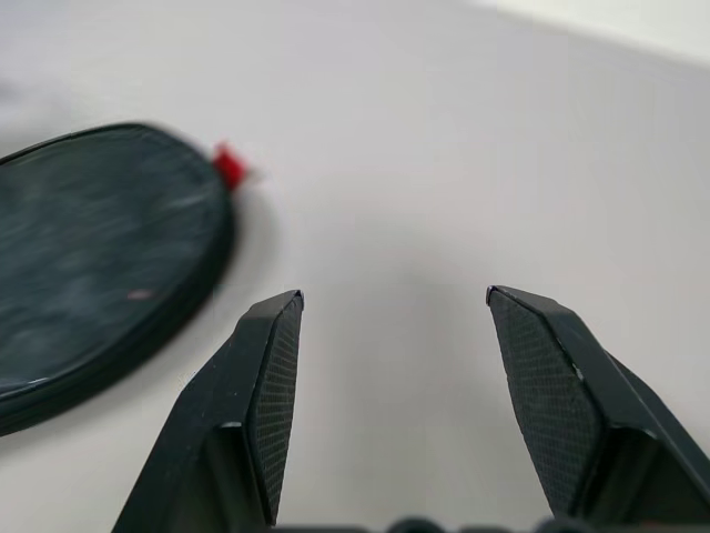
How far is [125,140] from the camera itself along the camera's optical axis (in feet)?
0.858

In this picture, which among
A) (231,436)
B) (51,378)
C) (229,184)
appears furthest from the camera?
(229,184)

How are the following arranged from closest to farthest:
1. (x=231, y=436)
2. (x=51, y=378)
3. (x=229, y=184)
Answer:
(x=231, y=436) → (x=51, y=378) → (x=229, y=184)

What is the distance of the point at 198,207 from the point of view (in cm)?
22.6

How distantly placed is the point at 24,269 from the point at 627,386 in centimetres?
24.3

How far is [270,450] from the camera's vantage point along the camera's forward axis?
69mm

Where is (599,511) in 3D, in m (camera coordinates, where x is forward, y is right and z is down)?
(0.064, 0.037, 0.036)

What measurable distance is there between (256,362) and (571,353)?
0.050 m

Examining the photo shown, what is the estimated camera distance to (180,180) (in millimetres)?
239

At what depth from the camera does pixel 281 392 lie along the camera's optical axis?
77mm

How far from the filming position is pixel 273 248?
0.225 meters

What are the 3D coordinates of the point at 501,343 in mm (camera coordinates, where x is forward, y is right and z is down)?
(98, 34, 17)

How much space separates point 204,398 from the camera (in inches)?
2.55

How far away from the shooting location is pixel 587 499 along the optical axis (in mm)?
64

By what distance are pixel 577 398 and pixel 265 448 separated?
4.7 centimetres

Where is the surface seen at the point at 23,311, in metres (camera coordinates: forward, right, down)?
(0.191, -0.144, 0.020)

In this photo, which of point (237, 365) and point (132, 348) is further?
point (132, 348)

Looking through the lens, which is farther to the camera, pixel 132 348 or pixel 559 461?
pixel 132 348

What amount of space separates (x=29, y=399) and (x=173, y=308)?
0.061 meters

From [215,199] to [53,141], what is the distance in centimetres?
12.8

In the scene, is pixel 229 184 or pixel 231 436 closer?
pixel 231 436

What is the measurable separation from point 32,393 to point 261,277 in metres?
0.102

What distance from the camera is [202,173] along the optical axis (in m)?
0.240
